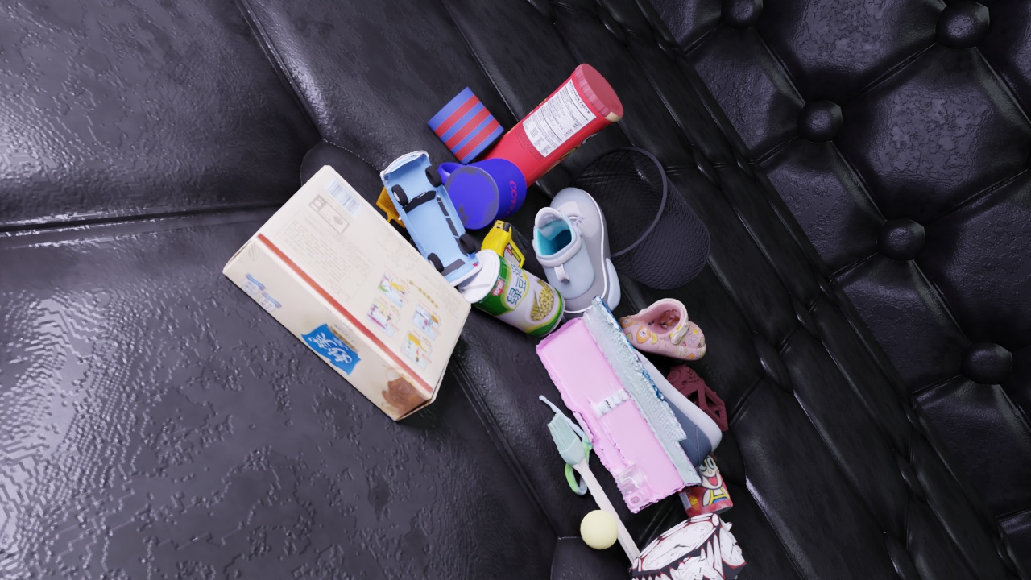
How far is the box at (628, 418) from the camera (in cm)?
84.3
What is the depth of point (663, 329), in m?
1.10
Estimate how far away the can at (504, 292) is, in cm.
88.0
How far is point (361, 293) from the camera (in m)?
0.67
